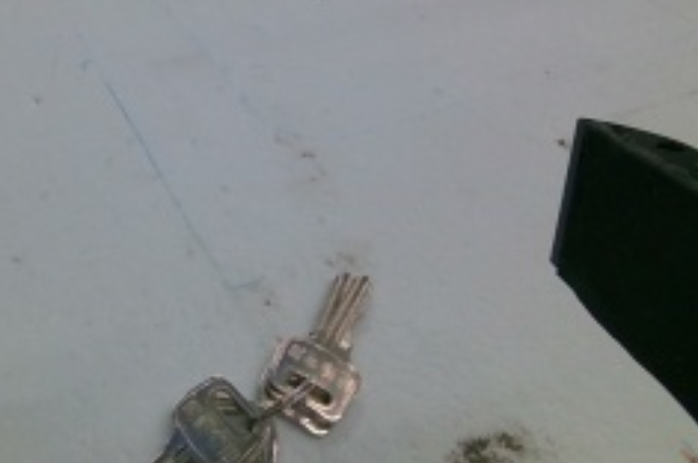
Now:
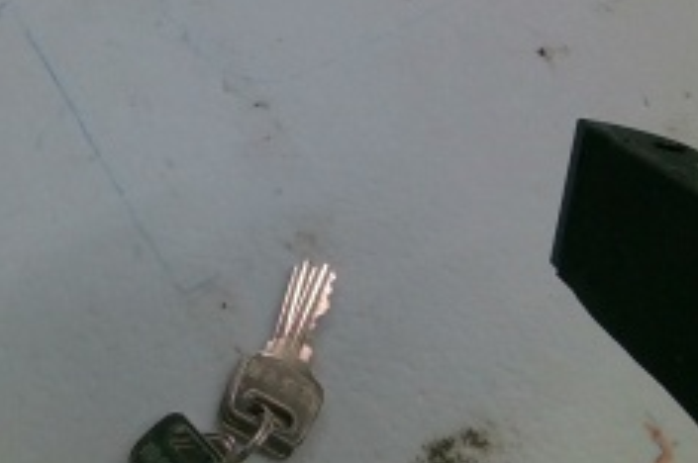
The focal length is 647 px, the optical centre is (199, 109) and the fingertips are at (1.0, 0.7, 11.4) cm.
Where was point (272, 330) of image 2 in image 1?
[313, 327]
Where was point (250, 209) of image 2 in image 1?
[295, 230]
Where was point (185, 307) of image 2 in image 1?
[232, 300]
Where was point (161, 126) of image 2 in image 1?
[218, 161]
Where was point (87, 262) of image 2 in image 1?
[143, 255]
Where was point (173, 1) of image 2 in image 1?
[235, 74]
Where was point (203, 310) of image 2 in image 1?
[248, 304]
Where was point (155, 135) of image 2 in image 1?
[213, 166]
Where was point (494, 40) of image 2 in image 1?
[516, 129]
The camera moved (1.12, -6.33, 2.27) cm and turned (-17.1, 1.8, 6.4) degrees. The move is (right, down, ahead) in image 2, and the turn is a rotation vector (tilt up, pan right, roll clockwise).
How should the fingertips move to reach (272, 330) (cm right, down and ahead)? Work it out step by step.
Match in image 1: (313, 327)
Lens distortion: small
With the camera's turn undone = (313, 327) rotated by (17.1, -1.8, -6.4) degrees = (299, 114)
Shift in y = 114 - 330 = -216 px
Pixels from centre = 114 - 109 = 5 px
Depth = (focal length * move down - pixels from centre * move ahead) / shift = (647 * (-6.33) - 5 * 2.27) / (-216) = (-4095.51 - 11.35) / (-216) = -4106.86 / (-216) = 19.0 cm
Right of the camera = (x - centre x) * depth / focal length = (272 - 199) * 19.0 / 647 = 2.1 cm
Down from the camera = (y - centre y) * depth / focal length = (330 - 109) * 19.0 / 647 = 6.5 cm
Offset = (right, down, depth) - fingertips = (2.1, 6.5, 19.0) - (1.0, 0.7, 11.4) = (1.1, 5.8, 7.6) cm
Between the fingers? no
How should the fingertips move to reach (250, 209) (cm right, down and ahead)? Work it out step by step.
Match in image 1: (295, 230)
Lens distortion: small
With the camera's turn undone = (295, 230) rotated by (17.1, -1.8, -6.4) degrees = (275, 25)
Shift in y = 25 - 209 = -184 px
Pixels from centre = 25 - 109 = -84 px
Depth = (focal length * move down - pixels from centre * move ahead) / shift = (647 * (-6.33) - (-84) * 2.27) / (-184) = (-4095.51 - (-190.68)) / (-184) = -3904.83 / (-184) = 21.2 cm
Right of the camera = (x - centre x) * depth / focal length = (250 - 199) * 21.2 / 647 = 1.7 cm
Down from the camera = (y - centre y) * depth / focal length = (209 - 109) * 21.2 / 647 = 3.3 cm
Offset = (right, down, depth) - fingertips = (1.7, 3.3, 21.2) - (1.0, 0.7, 11.4) = (0.7, 2.6, 9.8) cm
Between the fingers? no
